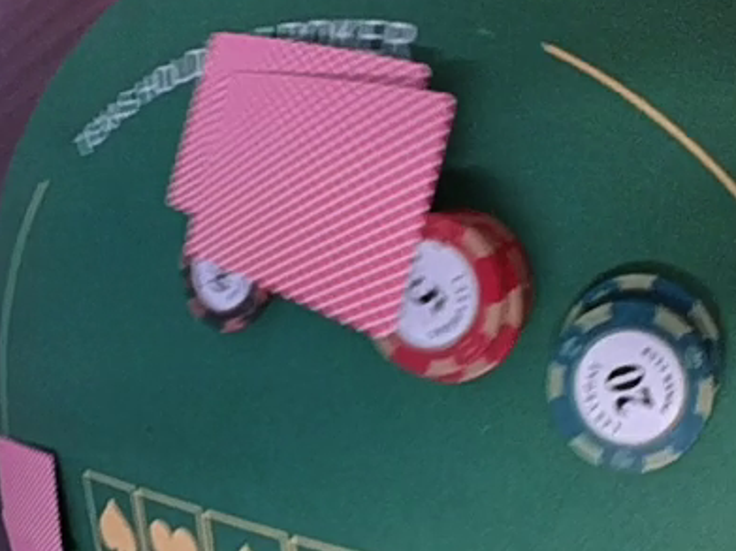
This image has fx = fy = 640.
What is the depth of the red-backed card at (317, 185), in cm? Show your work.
Physical size: about 6.5 cm
Edges: (288, 298), (345, 82)
Size in pixels = sqrt((345 - 288)^2 + (298 - 82)^2) = 223 px
Distance from the camera = focal length * physical size / size in pixels = 640 * 6.5 / 223 = 18.7 cm
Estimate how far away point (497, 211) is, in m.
0.152
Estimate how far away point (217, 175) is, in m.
0.204
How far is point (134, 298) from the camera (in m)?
0.255
